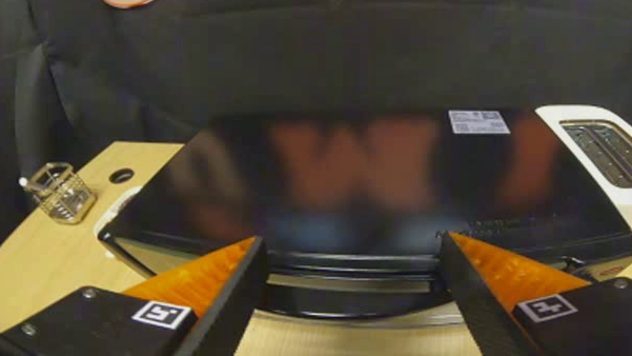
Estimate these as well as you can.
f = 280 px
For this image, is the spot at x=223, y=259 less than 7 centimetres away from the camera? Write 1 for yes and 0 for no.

0

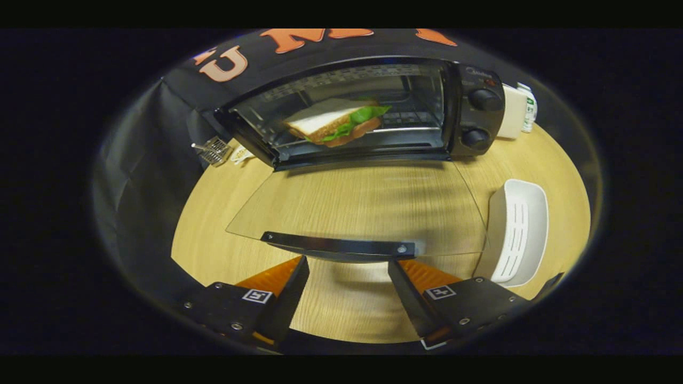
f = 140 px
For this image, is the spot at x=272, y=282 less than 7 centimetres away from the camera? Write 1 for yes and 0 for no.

0

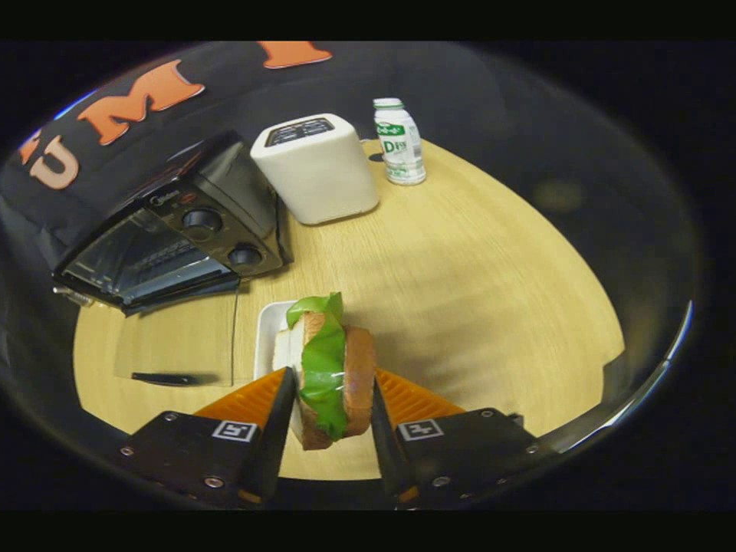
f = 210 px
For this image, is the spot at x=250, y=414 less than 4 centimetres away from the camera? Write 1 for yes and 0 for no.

0

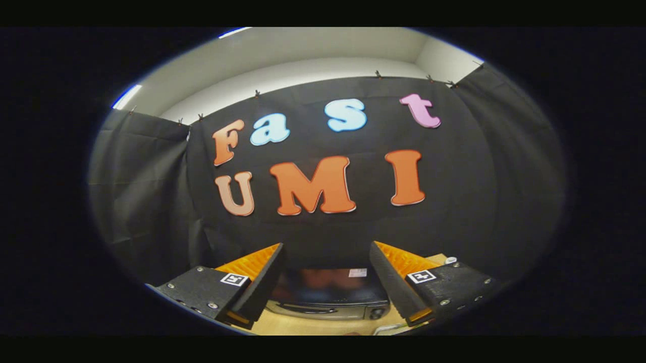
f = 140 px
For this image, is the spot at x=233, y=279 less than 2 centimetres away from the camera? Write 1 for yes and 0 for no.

0

